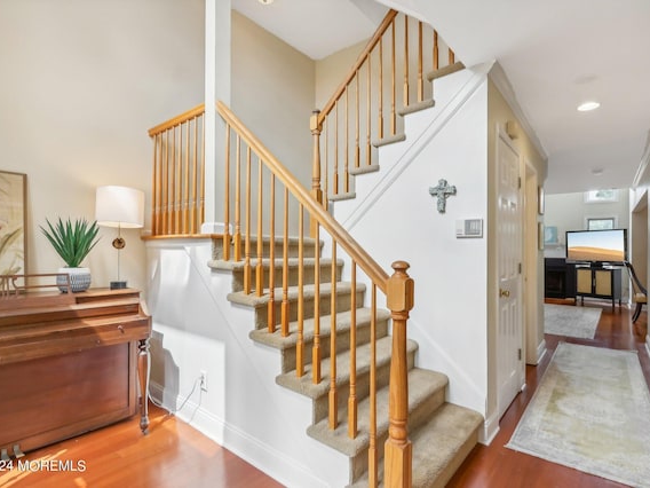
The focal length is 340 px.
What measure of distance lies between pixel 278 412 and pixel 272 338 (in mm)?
405

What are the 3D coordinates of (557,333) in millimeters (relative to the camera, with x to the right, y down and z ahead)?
(3468, 1335, 4913)

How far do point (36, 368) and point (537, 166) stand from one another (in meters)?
4.68

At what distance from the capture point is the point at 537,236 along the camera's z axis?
3607mm

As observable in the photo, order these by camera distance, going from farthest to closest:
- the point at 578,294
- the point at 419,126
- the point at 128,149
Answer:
the point at 578,294
the point at 128,149
the point at 419,126

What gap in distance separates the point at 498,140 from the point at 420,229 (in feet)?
2.64

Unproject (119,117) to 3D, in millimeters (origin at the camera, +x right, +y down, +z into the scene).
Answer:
(-1691, -1045, 2868)

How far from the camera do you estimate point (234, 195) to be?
352 cm

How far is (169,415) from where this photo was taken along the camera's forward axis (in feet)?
8.34

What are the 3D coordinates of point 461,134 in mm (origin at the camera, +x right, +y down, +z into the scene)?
(904, -721, 2203)

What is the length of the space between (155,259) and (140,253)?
0.83 feet

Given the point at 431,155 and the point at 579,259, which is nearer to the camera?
the point at 431,155

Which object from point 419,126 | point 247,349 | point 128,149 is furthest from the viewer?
point 128,149

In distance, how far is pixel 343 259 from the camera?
9.48 ft

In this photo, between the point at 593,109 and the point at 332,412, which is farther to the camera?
the point at 593,109

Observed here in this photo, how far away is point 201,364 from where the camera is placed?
7.66 feet

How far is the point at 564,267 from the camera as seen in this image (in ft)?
25.5

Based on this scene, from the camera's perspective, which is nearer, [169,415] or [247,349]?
[247,349]

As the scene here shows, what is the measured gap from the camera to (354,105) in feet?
13.3

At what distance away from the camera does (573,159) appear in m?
4.25

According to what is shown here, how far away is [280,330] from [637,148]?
4.56 metres

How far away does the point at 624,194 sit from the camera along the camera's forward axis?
27.6ft

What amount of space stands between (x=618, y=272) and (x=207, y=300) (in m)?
8.70
